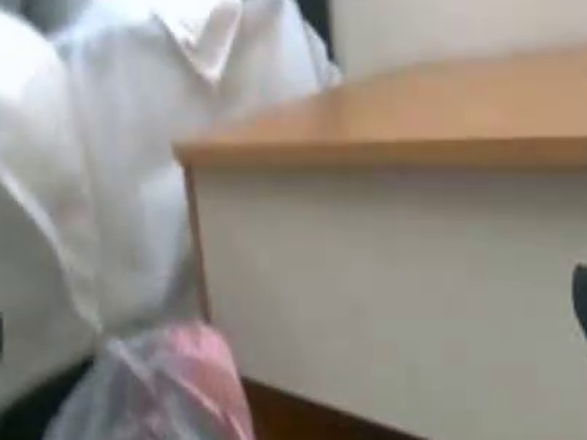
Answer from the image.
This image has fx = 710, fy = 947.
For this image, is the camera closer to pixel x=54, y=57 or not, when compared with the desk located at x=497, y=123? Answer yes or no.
no
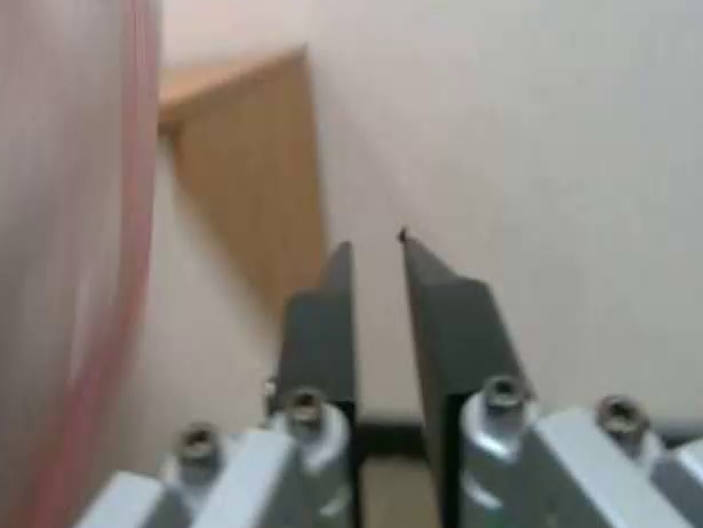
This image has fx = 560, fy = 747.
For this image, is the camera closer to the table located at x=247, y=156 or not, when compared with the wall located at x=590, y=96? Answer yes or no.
yes
